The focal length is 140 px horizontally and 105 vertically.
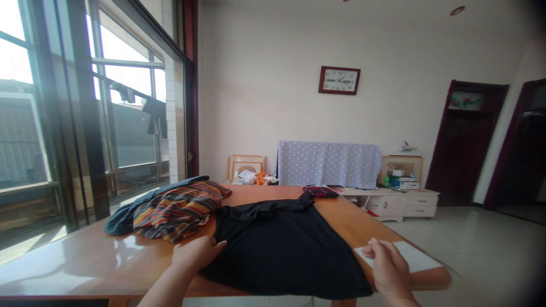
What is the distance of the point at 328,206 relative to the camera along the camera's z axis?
752 millimetres

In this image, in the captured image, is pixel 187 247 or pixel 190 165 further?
pixel 190 165

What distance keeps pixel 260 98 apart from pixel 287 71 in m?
0.52

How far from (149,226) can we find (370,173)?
2.21m

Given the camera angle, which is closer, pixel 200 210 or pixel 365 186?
pixel 200 210

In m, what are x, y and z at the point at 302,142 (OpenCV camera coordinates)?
(0.342, -0.241, 1.623)

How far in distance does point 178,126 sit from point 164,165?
269.7 cm

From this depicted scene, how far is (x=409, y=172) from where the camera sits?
87.16 inches

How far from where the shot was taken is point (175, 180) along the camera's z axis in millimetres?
1682

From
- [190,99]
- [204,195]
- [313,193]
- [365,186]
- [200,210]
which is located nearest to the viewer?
[200,210]

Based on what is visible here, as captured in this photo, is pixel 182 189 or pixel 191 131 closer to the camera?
pixel 182 189

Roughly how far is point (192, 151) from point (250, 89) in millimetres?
1211

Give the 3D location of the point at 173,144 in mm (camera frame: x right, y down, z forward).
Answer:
(-1156, -197, 1566)

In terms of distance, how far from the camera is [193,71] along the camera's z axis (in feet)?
4.44

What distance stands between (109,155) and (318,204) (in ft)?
11.64

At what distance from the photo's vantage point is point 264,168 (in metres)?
1.88

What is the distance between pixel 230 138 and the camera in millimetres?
1807

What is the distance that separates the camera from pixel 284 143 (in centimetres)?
159.7

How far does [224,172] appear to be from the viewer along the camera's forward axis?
1915 millimetres

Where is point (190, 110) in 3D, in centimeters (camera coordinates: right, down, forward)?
(-90.1, -66.9, 146.7)

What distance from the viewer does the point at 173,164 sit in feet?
5.29

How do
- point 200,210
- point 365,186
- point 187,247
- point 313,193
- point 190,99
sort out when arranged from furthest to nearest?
point 365,186 > point 190,99 > point 313,193 > point 200,210 > point 187,247

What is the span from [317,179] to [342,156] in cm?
50.0
